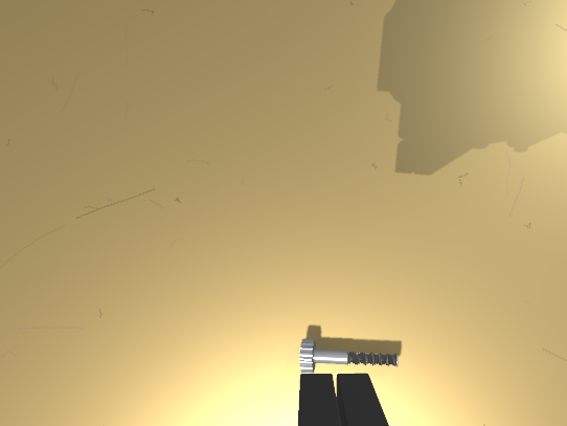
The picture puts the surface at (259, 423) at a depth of 0.224 meters.
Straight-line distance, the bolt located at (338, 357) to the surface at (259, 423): 0.049 meters.
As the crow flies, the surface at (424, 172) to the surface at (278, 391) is 0.122 meters.
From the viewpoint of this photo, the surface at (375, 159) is 0.235 meters away.
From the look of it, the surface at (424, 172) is 0.230 meters from the camera.
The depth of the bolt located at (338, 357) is 0.213 meters.
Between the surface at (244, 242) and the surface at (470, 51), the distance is 0.143 meters.
